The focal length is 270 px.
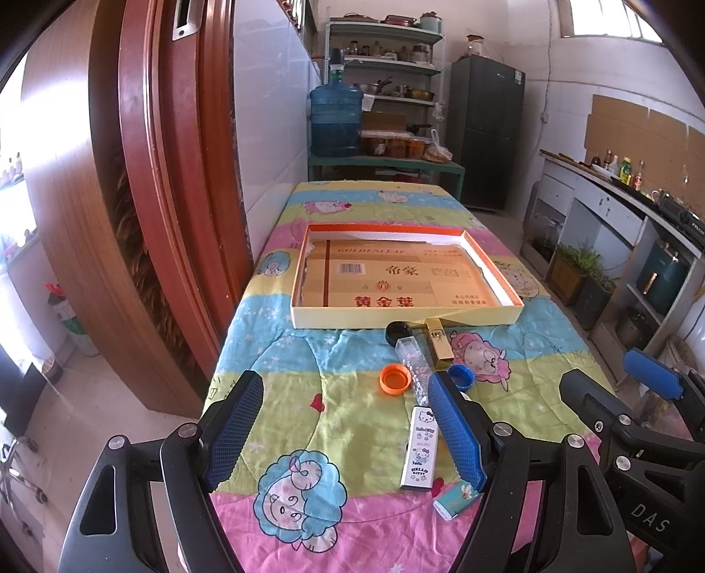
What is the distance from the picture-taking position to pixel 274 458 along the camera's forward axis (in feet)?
0.64

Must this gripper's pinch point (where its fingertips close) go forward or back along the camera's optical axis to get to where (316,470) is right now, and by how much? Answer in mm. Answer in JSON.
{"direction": "forward", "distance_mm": 60}

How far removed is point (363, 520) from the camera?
0.518ft

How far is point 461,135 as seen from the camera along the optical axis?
6.081 ft

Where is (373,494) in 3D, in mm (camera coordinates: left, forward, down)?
(-21, 176, 153)

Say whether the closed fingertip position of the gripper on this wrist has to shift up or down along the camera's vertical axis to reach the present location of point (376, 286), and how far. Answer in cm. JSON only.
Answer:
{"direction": "up", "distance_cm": 5.6}

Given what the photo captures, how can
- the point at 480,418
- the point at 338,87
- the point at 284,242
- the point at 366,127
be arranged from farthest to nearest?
1. the point at 366,127
2. the point at 338,87
3. the point at 284,242
4. the point at 480,418

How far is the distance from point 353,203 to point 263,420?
57.8 centimetres

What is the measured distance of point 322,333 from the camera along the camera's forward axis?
1.025 ft

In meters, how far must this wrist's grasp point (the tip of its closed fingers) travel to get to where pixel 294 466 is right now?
0.13

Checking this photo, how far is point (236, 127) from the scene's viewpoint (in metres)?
0.32

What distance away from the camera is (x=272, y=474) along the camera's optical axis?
0.607ft

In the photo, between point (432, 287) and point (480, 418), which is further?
point (432, 287)

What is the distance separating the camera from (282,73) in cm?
52.5

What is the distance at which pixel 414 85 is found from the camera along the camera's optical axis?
1.91 metres

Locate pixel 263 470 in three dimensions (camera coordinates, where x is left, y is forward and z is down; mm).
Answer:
(69, 186, 140)

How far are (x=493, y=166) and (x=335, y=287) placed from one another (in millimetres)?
2410

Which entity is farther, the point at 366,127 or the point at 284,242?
the point at 366,127

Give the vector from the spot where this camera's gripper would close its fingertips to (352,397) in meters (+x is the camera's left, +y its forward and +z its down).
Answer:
(-0.005, 0.117, 0.056)

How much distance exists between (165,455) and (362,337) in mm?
263

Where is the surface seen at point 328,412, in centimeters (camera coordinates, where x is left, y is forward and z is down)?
(1.8, 23.5, 10.2)

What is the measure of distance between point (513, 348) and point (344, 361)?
0.21m

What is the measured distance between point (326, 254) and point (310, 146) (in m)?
1.09

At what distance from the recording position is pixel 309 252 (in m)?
0.44

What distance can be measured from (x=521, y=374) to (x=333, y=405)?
218 millimetres

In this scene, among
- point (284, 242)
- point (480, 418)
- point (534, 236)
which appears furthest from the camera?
point (534, 236)

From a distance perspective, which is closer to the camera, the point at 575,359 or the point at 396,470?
the point at 396,470
